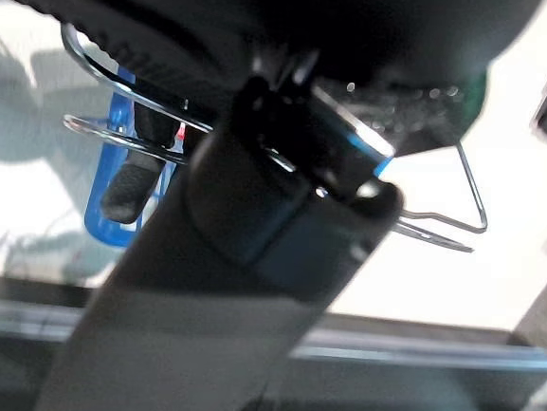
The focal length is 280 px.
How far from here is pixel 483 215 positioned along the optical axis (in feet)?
2.093

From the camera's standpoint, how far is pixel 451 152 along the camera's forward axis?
1.888ft

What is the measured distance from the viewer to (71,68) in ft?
1.259

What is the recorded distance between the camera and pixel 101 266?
0.492 m

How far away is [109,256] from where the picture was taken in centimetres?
48.8

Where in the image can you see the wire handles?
[141, 146]

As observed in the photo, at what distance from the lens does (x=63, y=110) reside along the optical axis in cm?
40.0

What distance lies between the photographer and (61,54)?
37.7 centimetres

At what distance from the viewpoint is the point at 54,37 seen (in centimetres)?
37.1
